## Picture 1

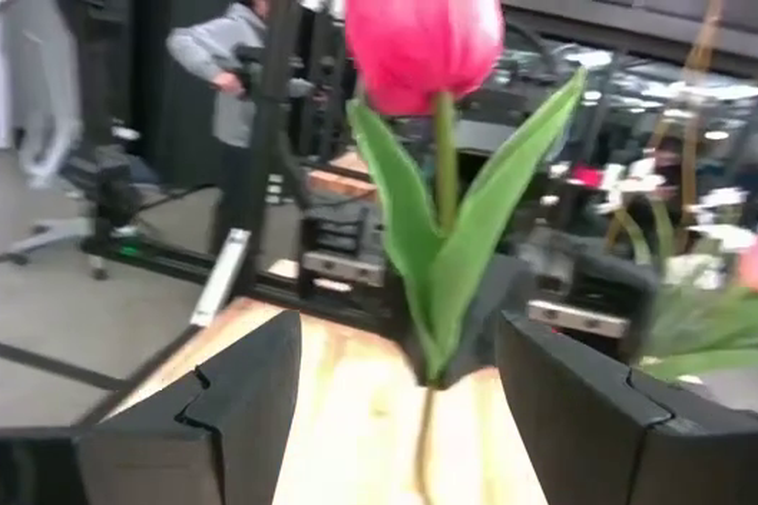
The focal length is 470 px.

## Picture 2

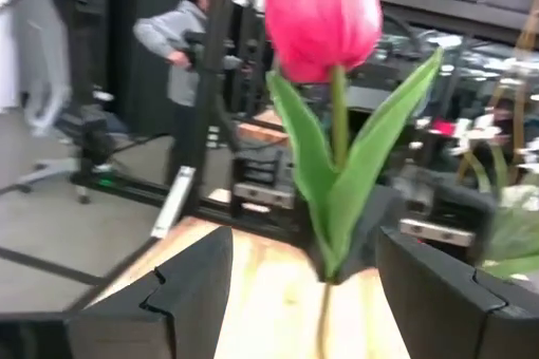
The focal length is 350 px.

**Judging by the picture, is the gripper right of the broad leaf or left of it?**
left

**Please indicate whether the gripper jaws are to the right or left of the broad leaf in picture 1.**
left

